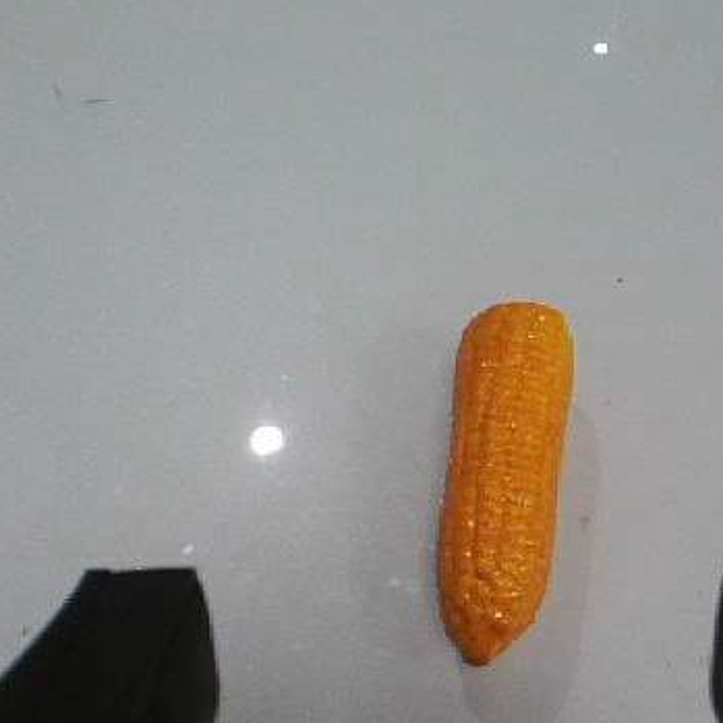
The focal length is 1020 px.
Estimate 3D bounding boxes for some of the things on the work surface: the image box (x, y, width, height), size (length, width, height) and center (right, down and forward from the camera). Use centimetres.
- orange carrot: [439, 302, 135, 363], [12.4, 4.0, 4.6], [4.9, 4.3, 35.4] cm

